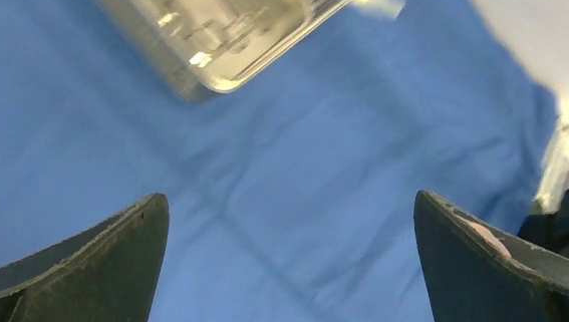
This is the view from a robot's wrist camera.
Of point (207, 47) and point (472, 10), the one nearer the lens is point (207, 47).
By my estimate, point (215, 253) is 38 centimeters from the camera.
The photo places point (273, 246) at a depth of 41 centimeters.
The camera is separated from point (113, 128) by 36 centimeters.
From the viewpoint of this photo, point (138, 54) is 39 centimeters away.
